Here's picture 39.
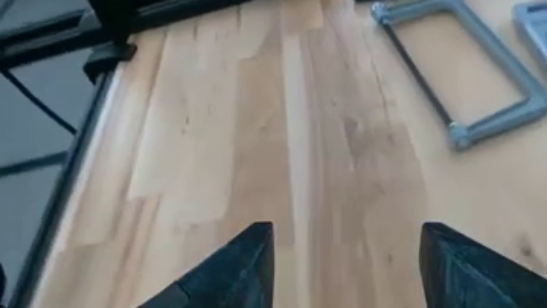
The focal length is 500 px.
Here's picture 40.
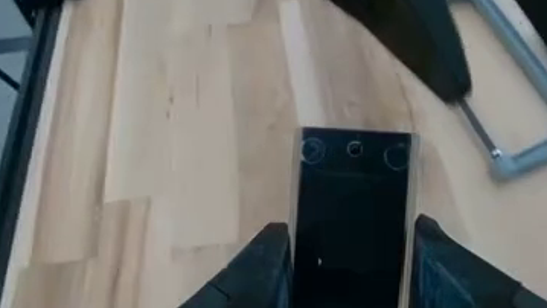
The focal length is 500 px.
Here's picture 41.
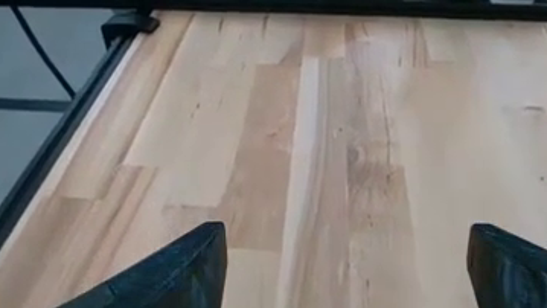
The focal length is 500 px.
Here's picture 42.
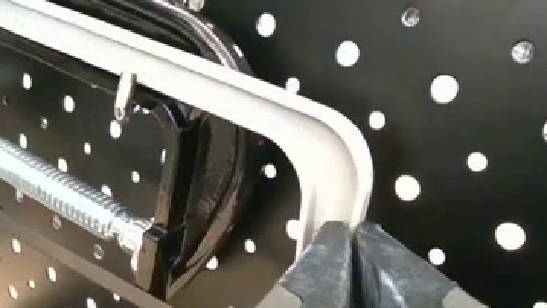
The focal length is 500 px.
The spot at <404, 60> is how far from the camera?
That's 124 millimeters.

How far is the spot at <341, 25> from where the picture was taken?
Somewhere near 133 millimeters.

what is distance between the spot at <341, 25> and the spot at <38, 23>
roughly 87 millimeters

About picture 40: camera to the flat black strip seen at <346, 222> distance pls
The depth is 103 millimeters.

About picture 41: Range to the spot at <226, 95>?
The depth is 460 millimeters.

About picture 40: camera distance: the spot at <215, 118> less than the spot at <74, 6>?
Yes.

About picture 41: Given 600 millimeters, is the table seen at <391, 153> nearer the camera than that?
Yes.

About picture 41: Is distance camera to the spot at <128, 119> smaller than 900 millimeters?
Yes.

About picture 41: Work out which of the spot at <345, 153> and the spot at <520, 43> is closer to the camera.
Going with the spot at <345, 153>.

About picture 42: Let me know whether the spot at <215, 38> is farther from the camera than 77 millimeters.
Yes.

